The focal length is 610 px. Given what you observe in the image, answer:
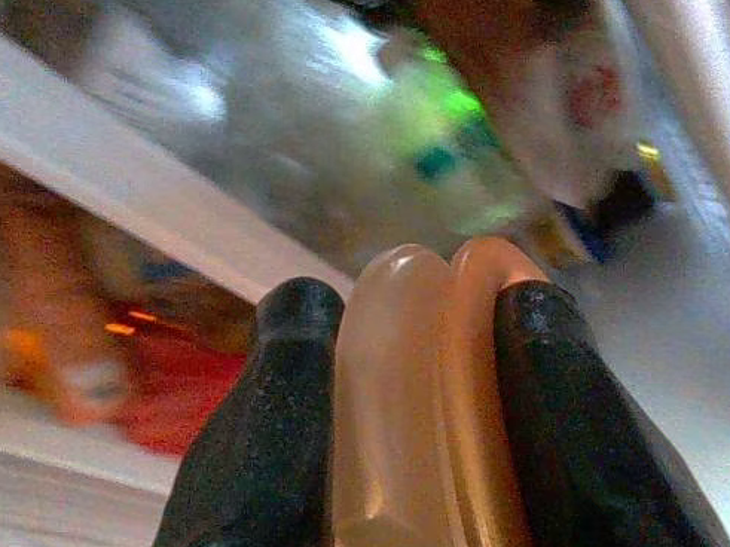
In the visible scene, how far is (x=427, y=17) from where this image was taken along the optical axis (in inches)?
15.60

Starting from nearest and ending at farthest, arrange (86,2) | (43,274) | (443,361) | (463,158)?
1. (443,361)
2. (86,2)
3. (43,274)
4. (463,158)

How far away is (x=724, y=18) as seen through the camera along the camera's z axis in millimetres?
125

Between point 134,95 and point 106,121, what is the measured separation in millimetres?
73

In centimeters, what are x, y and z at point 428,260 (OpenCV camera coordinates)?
(1.1, -0.2, 10.5)

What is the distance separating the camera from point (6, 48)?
0.161 meters

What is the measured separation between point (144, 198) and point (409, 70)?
26.6 cm

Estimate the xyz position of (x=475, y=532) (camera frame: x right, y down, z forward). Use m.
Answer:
(0.012, 0.028, 0.065)

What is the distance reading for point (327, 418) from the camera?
2.63 inches

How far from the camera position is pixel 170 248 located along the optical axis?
19.6 cm

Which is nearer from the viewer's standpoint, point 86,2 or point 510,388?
point 510,388

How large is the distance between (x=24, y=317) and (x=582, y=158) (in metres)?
0.370

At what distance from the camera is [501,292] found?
9.3 centimetres

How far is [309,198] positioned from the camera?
1.232 ft

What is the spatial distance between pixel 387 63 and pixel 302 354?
14.41 inches

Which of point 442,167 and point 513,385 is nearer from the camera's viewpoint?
point 513,385

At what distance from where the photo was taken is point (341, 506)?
2.79 inches

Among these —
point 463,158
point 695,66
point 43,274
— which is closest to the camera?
point 695,66

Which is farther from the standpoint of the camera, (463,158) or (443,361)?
(463,158)

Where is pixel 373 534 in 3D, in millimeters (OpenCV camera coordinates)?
(1, 30, 68)

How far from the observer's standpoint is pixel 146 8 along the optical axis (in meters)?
0.263

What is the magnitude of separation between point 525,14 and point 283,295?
0.351m

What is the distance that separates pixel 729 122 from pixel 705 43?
0.028 metres
